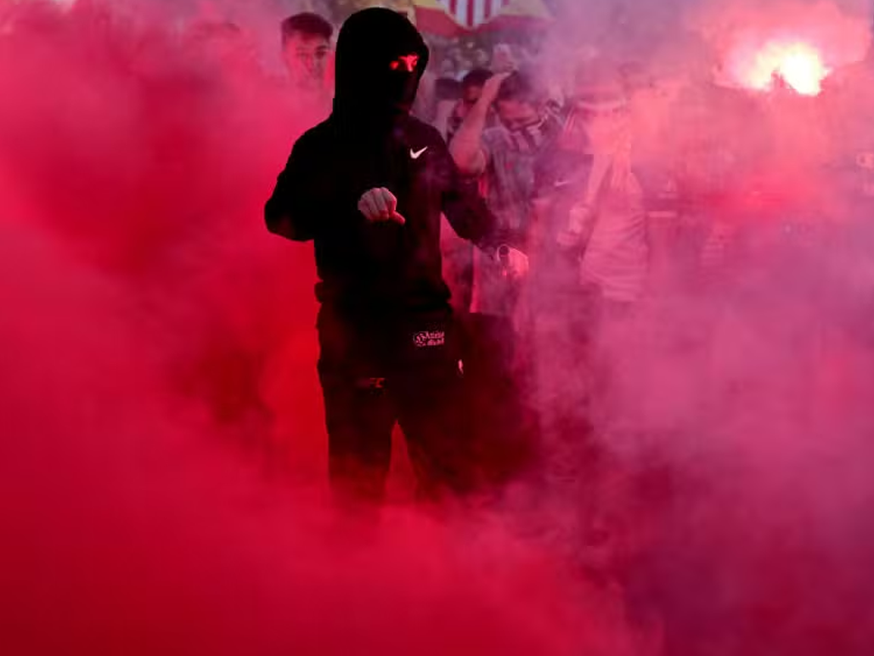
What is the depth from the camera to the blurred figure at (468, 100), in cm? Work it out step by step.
Edge pixels: (487, 69), (447, 141)
Real size across the view: about 38.3 cm
Apparent size = sqrt((487 - 447)^2 + (141 - 69)^2) = 82 px
Focal length: about 1260 px
Depth = focal length * real size / apparent size = 1260 * 38.3 / 82 = 588.5 cm
